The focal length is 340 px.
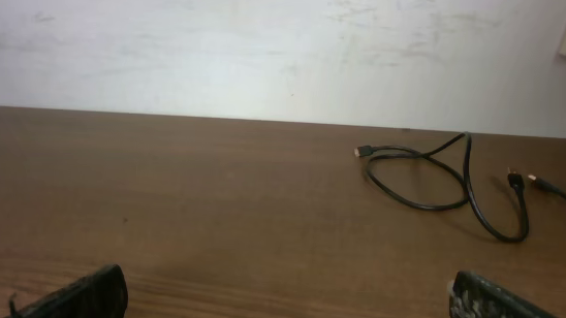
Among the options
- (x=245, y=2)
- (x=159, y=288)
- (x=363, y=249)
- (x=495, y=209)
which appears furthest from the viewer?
(x=245, y=2)

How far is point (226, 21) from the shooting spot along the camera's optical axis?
0.566 metres

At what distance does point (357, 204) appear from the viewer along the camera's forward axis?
408 millimetres

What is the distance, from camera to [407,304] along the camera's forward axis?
28.4cm

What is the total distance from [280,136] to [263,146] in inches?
1.75

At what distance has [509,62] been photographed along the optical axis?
528 mm

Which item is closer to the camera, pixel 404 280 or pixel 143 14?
pixel 404 280

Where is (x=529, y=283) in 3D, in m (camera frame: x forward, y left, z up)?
(0.302, -0.229, -0.116)

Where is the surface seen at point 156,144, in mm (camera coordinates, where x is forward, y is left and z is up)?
(555, 207, 24)

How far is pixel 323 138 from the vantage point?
0.569m

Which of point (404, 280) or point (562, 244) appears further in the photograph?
point (562, 244)

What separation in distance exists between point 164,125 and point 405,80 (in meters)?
0.435

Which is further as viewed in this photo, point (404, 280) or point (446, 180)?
point (446, 180)

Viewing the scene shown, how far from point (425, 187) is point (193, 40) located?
1.472 feet

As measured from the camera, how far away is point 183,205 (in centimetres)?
40.8

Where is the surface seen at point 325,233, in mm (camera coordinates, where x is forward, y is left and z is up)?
(363, -47, -82)

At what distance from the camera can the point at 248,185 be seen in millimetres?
446

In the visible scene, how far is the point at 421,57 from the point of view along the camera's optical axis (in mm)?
546

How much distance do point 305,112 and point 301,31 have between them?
0.141 metres

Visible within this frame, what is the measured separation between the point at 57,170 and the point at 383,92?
20.65 inches

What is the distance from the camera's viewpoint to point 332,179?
46.1 centimetres

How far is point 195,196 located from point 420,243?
10.63 inches

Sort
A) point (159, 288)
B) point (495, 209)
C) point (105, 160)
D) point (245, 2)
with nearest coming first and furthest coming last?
point (159, 288) < point (495, 209) < point (105, 160) < point (245, 2)
